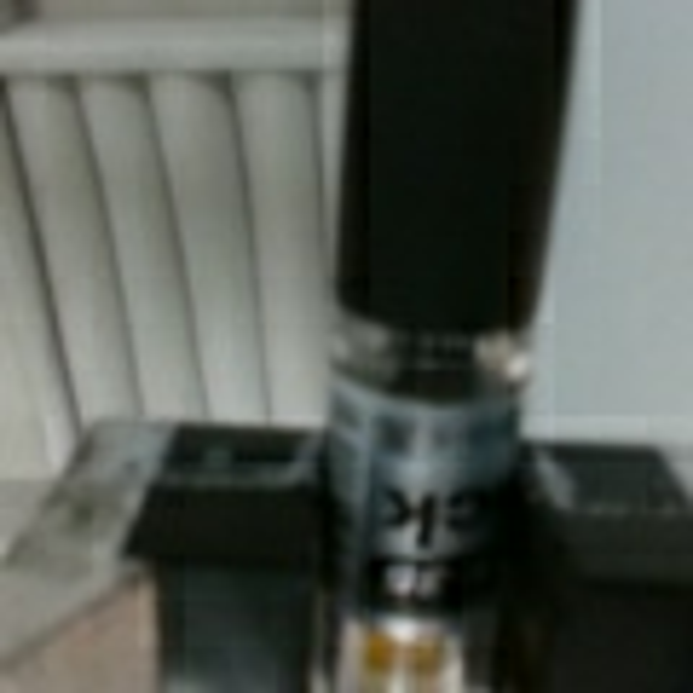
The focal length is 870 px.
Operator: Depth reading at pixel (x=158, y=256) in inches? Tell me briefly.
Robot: Looks like 5.1 in.
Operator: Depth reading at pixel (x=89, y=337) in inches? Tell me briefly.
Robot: Looks like 5.3 in.
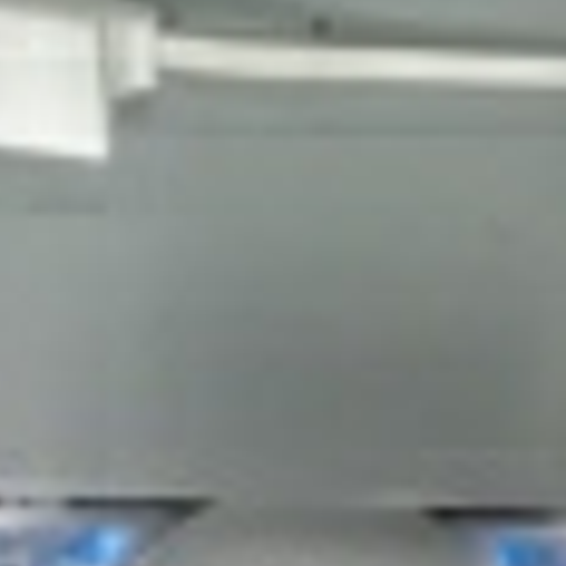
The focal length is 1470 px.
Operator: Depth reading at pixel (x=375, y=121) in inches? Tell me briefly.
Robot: Looks like 12.7 in.
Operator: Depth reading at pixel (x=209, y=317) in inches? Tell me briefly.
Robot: Looks like 13.8 in.
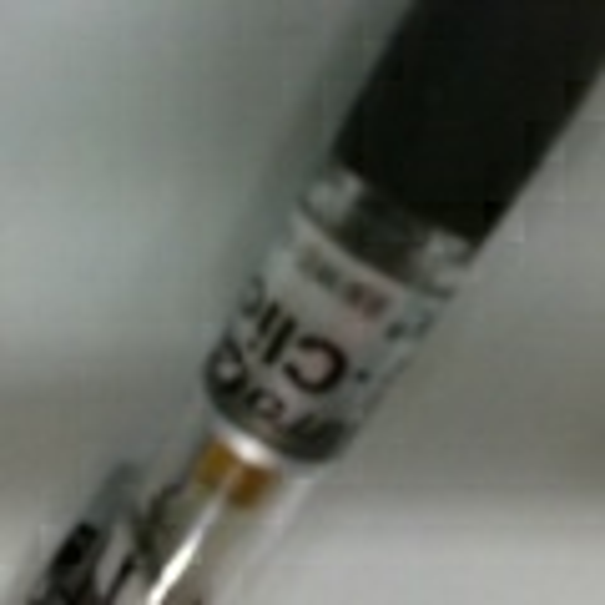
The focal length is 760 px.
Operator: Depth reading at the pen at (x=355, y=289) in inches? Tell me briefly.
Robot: Looks like 1.8 in.
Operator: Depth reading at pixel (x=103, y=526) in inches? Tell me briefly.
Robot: Looks like 2.5 in.
